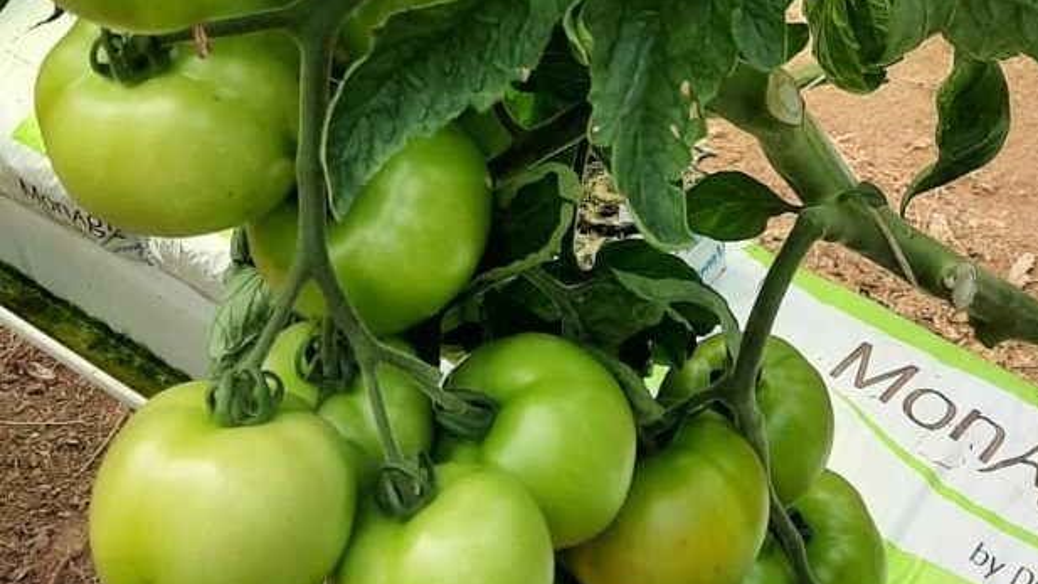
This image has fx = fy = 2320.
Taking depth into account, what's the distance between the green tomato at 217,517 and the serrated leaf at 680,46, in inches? Somewhere around 8.1 inches.
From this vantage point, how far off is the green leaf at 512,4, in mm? Depth: 708 millimeters.
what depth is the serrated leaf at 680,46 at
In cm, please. Roughly 73.2 centimeters from the viewpoint.
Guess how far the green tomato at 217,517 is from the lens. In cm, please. Depth: 70.2 centimeters.
